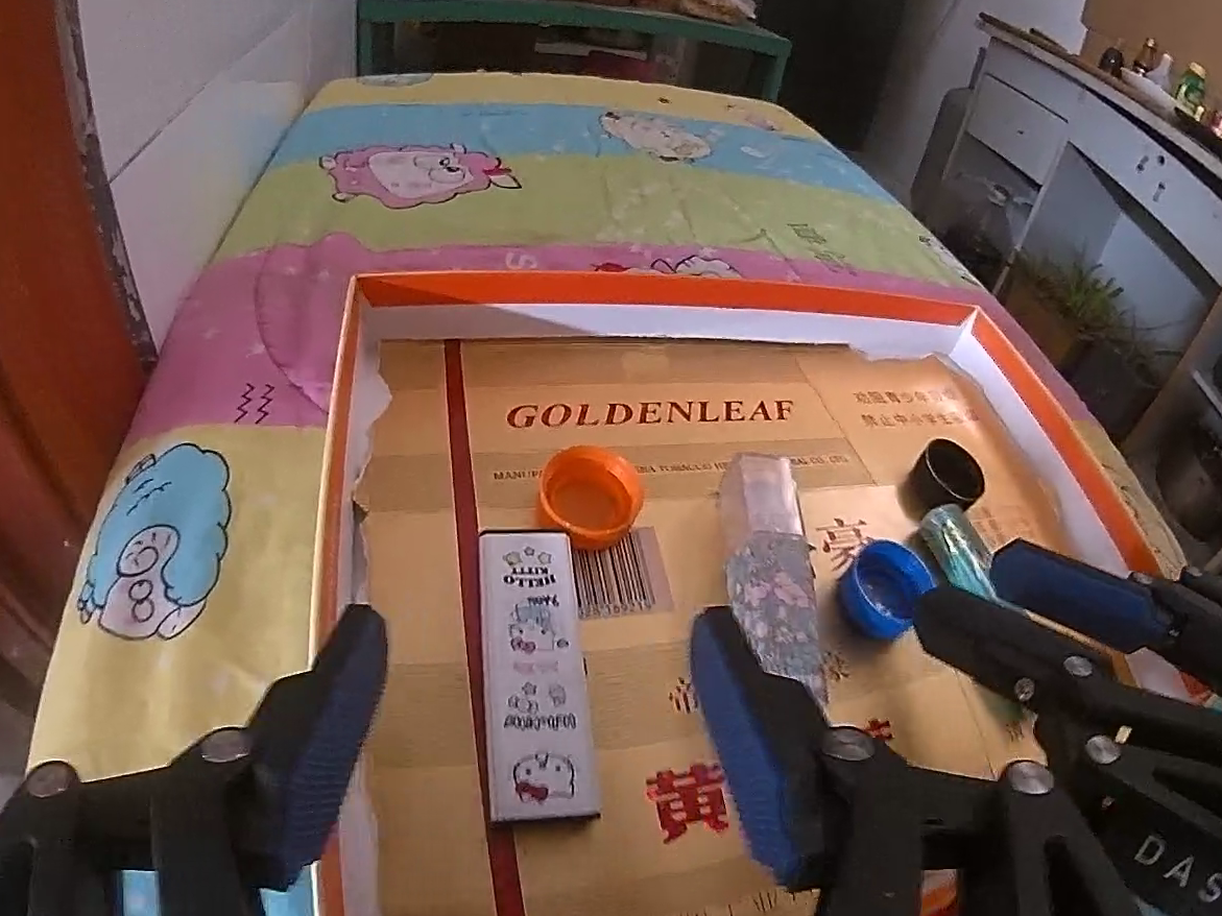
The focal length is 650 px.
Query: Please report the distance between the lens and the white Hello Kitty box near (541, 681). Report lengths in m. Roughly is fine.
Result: 0.15 m
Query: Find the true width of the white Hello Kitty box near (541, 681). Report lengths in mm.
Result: 25 mm
